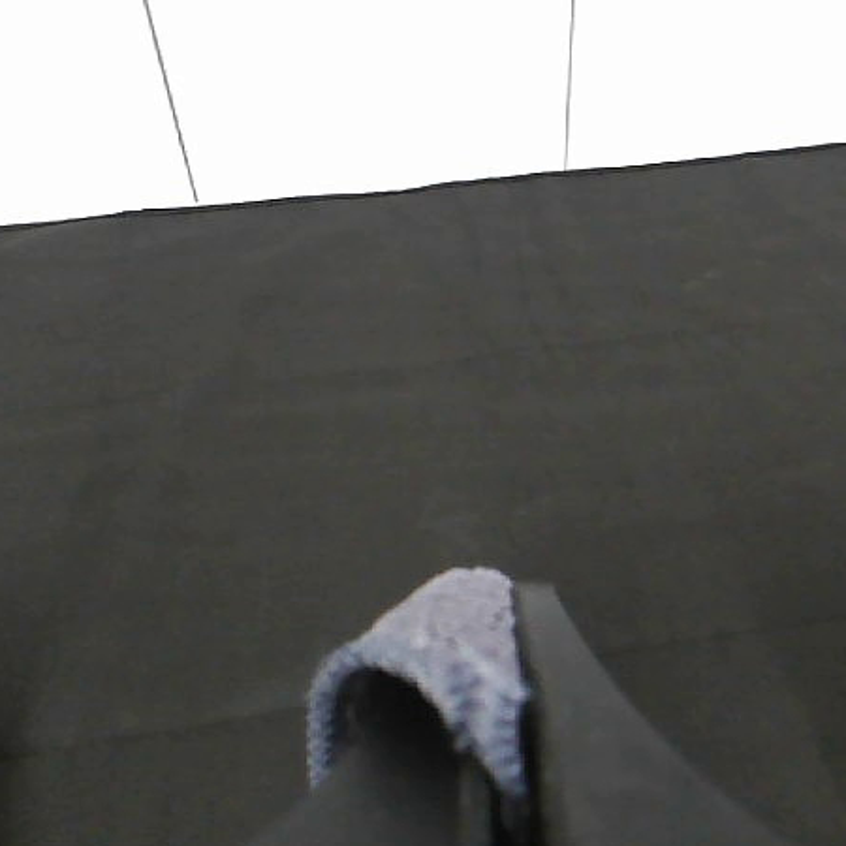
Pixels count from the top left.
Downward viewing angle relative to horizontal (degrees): 42
